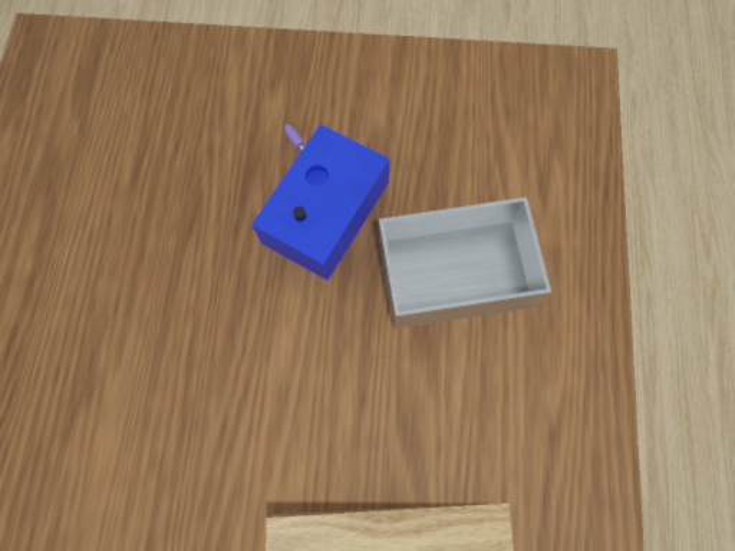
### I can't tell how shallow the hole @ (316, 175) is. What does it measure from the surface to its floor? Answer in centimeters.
0.8

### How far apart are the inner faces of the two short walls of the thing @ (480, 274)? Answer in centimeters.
11.2

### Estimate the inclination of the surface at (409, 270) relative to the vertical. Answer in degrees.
90

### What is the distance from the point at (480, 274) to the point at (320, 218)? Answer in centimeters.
14.0

